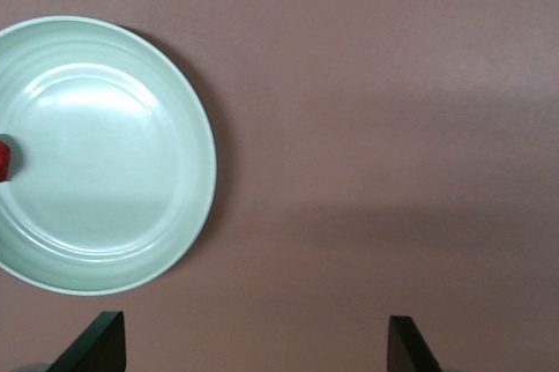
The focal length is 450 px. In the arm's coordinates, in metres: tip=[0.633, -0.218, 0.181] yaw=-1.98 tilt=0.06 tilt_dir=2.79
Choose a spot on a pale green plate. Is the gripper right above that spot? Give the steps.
Pale green plate: pixel (73, 153)
Going straight down, the gripper lands at: (271, 217)
Error right in the image ≈ -0.147 m
Error up in the image ≈ 0.052 m
Image right, in the arm's axes = (cos(yaw), sin(yaw)) = (cos(-1.98), sin(-1.98)) = (-0.398, -0.917)
Image up, in the arm's axes = (-sin(yaw), cos(yaw)) = (0.917, -0.398)
Move = error right · image right + error up · image up = -0.147 · (-0.398, -0.917) + 0.052 · (0.917, -0.398) = (0.106, 0.114) m
Target = tip + move = (0.633, -0.218) + (0.106, 0.114) = (0.739, -0.104) m
Length of the move = √(0.106² + 0.114²) = 0.156 m
Lined up (within 0.02 m)? 0.156 ≥ 0.02, so no
